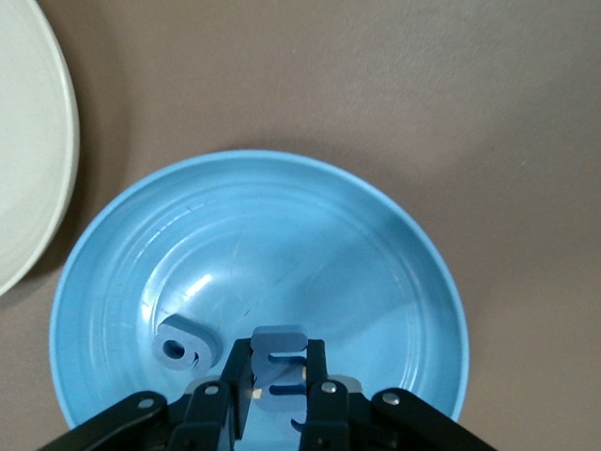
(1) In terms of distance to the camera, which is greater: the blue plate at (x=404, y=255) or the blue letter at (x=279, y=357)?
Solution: I'd go with the blue plate.
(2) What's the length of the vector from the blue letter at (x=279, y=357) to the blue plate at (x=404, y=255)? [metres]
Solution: That's roughly 0.074 metres.
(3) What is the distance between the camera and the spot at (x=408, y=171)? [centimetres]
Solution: Around 18.1 centimetres.
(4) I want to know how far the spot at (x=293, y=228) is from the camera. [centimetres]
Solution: I'd estimate 18.3 centimetres.
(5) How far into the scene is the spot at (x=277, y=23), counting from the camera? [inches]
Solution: It's about 6.8 inches away.
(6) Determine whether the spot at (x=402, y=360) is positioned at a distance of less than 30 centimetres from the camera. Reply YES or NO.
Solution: YES
